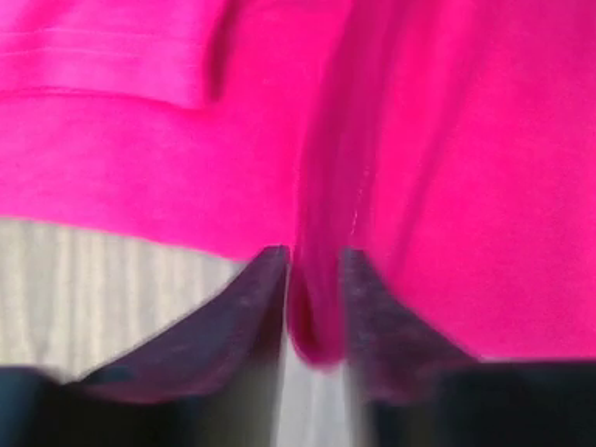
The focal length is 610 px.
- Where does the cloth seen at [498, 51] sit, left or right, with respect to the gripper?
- right
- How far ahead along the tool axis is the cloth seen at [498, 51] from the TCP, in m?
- ~0.072 meters
